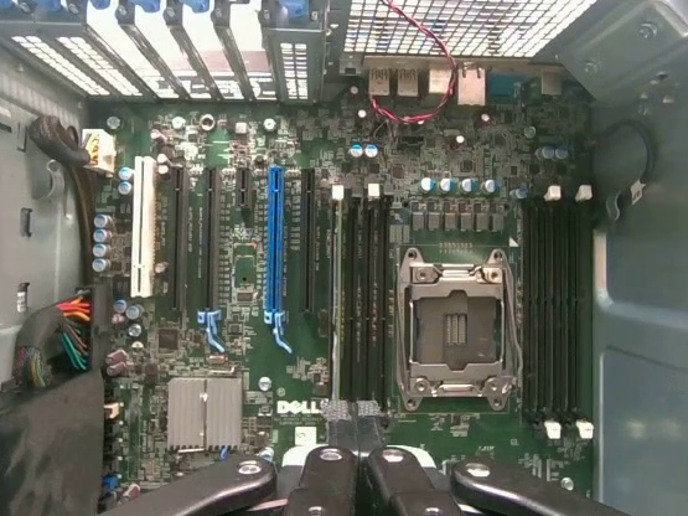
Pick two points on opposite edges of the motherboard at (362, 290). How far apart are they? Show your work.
Real span: about 26.2 cm
Endpoints: (114, 293), (523, 289)
Span in the image = sqrt((523 - 114)^2 + (293 - 289)^2) = 409 px
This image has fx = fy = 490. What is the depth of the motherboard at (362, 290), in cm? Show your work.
Depth = focal length * real span / span in the image = 490 * 26.2 / 409 = 31.4 cm
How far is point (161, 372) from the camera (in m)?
0.31
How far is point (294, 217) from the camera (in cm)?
31.4
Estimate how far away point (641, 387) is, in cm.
27.2
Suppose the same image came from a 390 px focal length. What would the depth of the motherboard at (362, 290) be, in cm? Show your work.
Depth = focal length * real span / span in the image = 390 * 26.2 / 409 = 25.0 cm
